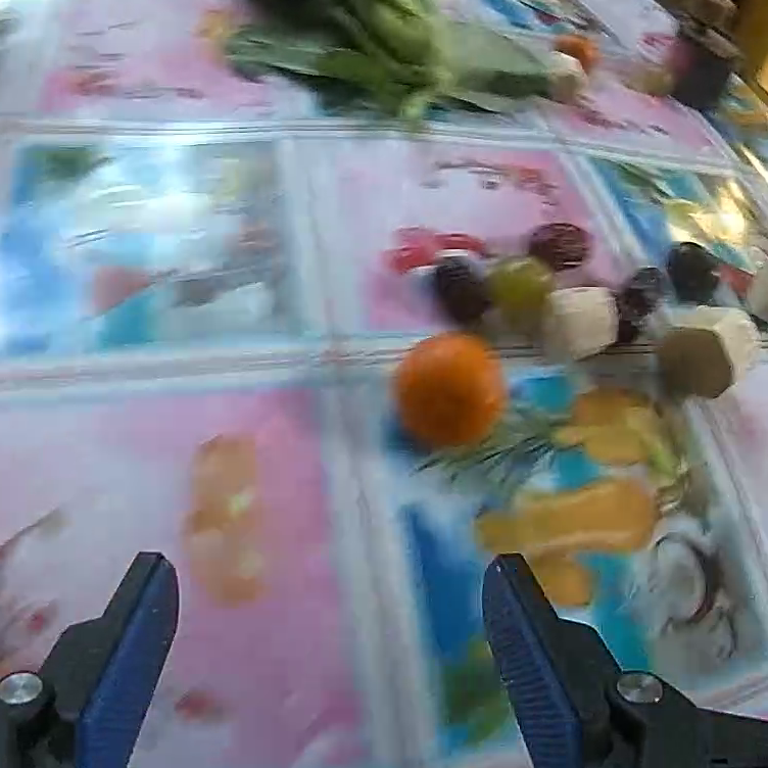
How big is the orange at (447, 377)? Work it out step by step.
Real span ~ 3.3 cm
Endpoints: (440, 334), (459, 445)
Span in pixels = sqrt((459 - 440)**2 + (445 - 334)**2) = 113 px
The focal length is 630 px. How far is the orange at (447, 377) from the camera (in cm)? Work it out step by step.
Distance = focal length * real span / span in pixels = 630 * 3.3 / 113 = 18.4 cm
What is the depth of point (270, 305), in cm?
22.0
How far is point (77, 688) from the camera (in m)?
0.076
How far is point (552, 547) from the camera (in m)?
0.182
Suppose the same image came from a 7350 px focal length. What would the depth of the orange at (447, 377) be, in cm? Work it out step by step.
Distance = focal length * real span / span in pixels = 7350 * 3.3 / 113 = 214.6 cm
